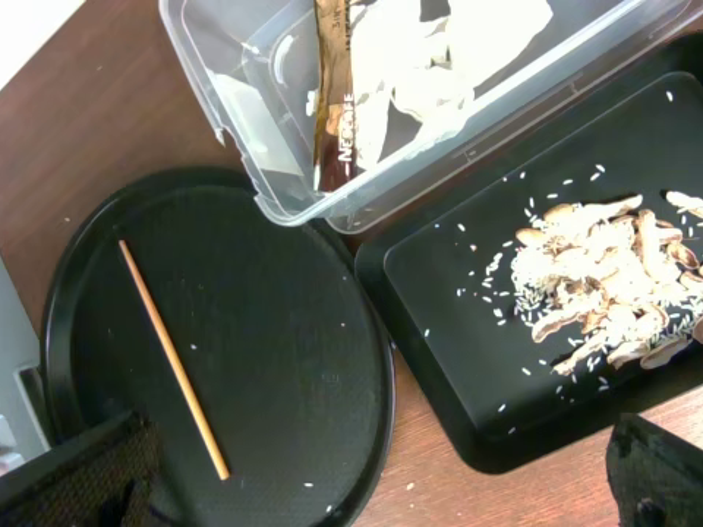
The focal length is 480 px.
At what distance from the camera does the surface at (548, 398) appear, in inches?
13.2

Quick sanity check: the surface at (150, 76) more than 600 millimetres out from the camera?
no

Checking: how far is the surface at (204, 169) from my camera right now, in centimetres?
41.1

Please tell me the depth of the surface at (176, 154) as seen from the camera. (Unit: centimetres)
44.5

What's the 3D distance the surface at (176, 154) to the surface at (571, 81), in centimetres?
33.8

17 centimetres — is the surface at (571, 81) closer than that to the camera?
no

